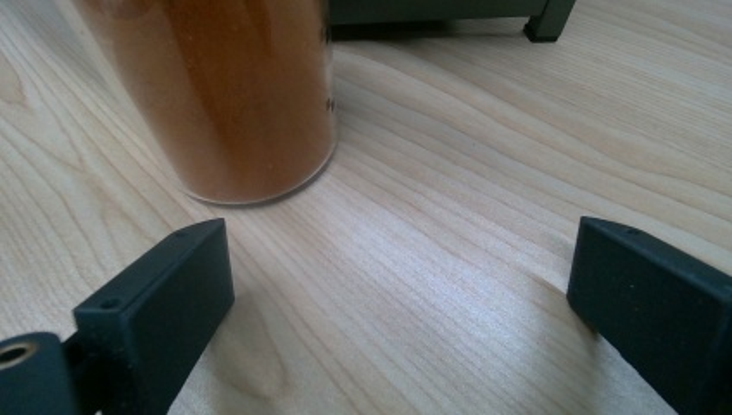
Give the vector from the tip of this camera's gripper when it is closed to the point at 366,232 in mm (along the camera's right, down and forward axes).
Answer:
(-8, 1, -3)

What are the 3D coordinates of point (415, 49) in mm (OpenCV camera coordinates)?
(23, -74, 176)

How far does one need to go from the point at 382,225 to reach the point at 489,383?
0.049 metres

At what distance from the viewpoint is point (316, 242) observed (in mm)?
107

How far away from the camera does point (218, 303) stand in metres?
0.076

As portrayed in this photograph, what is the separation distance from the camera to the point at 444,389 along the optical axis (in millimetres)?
85

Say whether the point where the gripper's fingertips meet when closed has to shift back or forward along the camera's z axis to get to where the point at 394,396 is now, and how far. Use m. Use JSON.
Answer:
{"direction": "back", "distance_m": 0.028}

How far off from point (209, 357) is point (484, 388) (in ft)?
0.210

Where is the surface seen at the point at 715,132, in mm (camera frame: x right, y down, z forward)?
(134, -29, 143)

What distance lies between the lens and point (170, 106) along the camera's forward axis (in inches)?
3.36

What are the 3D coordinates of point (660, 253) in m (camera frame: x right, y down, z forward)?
(0.051, 0.008, 0.064)

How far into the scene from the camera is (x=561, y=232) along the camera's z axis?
0.112m

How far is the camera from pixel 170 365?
0.200ft

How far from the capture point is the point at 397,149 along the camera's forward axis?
0.431ft

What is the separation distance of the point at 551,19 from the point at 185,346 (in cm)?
19.6

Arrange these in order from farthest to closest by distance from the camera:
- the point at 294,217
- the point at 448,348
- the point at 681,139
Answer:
the point at 681,139 > the point at 294,217 > the point at 448,348

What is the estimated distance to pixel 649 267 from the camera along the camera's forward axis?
0.064 metres

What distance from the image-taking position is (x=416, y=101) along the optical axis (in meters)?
0.150

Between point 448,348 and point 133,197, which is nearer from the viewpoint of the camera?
point 448,348

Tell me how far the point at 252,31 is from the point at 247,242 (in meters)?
0.056

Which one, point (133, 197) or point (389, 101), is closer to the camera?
point (133, 197)

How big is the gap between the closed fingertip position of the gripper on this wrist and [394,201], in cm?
1.0

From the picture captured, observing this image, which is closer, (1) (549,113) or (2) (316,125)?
(2) (316,125)

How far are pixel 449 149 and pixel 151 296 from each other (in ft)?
0.340

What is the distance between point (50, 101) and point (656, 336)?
195 millimetres

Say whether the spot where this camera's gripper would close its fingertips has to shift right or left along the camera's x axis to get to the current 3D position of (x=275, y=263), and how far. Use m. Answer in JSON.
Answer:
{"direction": "left", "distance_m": 0.033}

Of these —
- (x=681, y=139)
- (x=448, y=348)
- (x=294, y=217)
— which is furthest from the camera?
(x=681, y=139)
